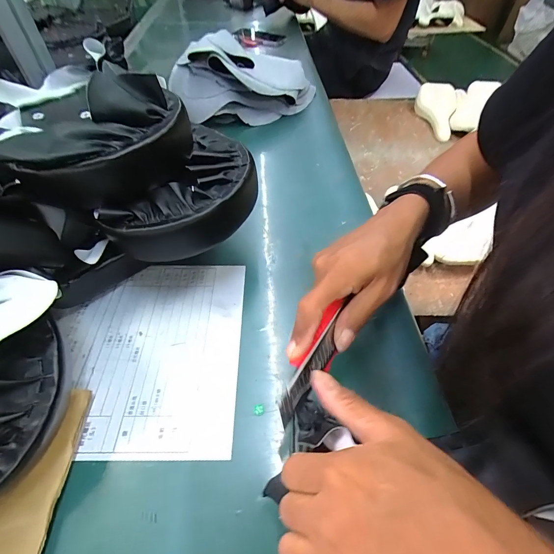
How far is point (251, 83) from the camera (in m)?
0.591
